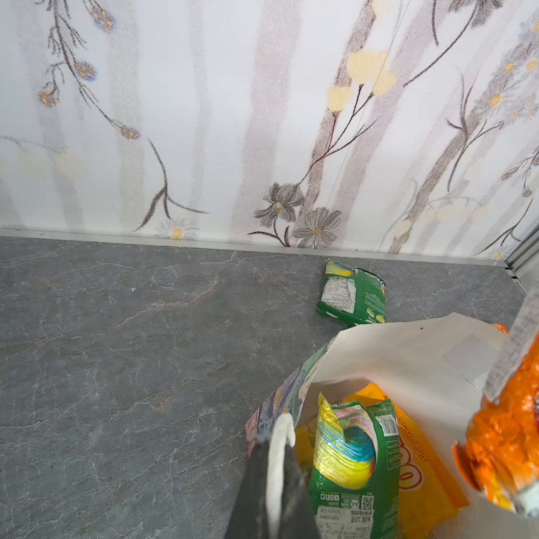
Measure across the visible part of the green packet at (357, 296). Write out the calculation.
Real size ≈ 12.1 cm
Opposite edges: (323, 289), (385, 303)
Size in the image = √((385 − 323)² + (303 − 289)²) = 64 px
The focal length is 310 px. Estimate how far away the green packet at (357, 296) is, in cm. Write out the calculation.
Distance from the camera = focal length × real size ÷ size in the image = 310 × 12.1 ÷ 64 = 58.6 cm
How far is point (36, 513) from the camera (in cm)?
31.3
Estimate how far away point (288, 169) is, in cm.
55.6
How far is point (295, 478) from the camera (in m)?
0.076
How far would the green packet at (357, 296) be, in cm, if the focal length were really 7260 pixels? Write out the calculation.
Distance from the camera = focal length × real size ÷ size in the image = 7260 × 12.1 ÷ 64 = 1372.6 cm
